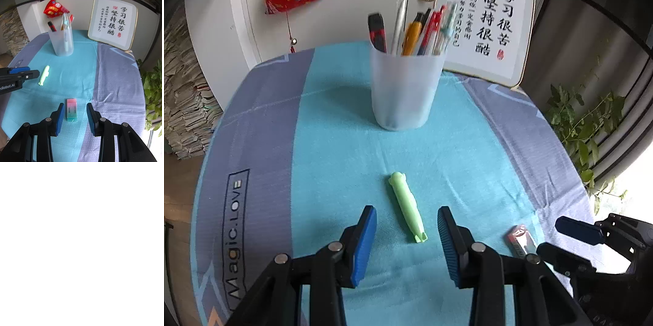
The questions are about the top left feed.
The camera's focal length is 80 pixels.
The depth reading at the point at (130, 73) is 19.8 cm.
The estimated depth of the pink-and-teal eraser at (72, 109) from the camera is 14.1 cm.
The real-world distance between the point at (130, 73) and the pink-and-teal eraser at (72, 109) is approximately 19.4 cm.
